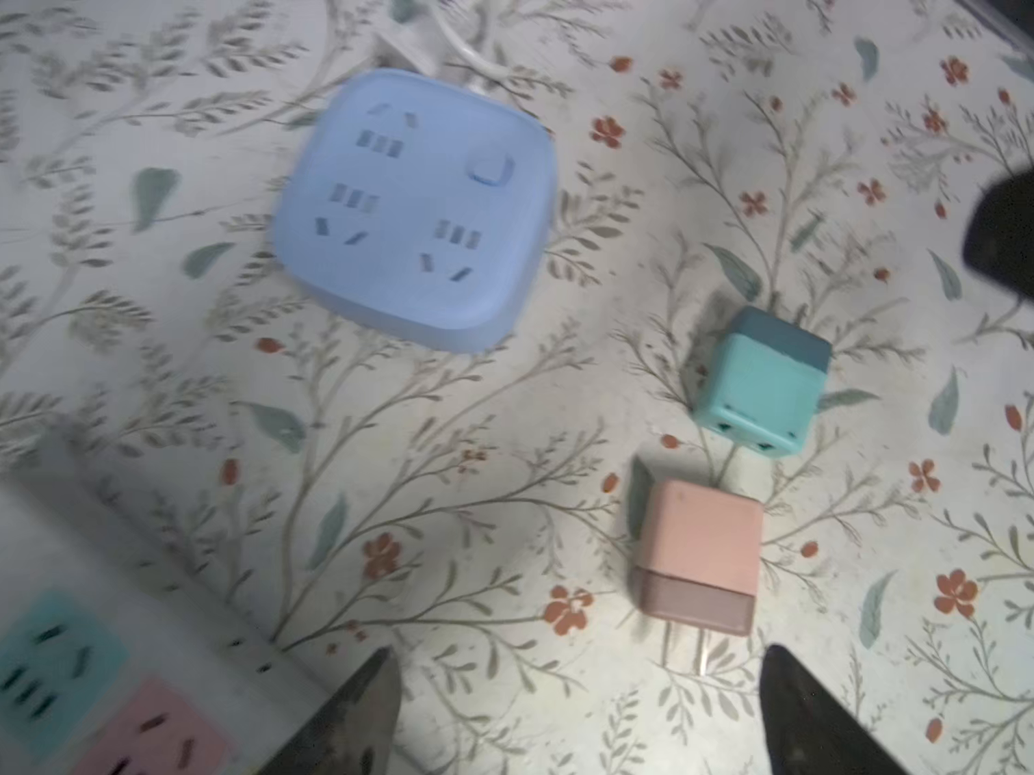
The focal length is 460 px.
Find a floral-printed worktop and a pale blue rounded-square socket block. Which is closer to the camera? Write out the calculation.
Floral-printed worktop: pixel (987, 462), depth ~ 20.7 cm
Pale blue rounded-square socket block: pixel (418, 206), depth ~ 18.0 cm
Compare the depths: 18.0 < 20.7
Closer: pale blue rounded-square socket block
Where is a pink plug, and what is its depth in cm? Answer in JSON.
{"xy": [700, 554], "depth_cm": 16.5}
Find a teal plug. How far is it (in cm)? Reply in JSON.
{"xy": [762, 381], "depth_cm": 17.9}
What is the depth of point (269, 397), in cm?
19.0
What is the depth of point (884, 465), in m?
0.203
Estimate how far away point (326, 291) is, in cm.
17.2
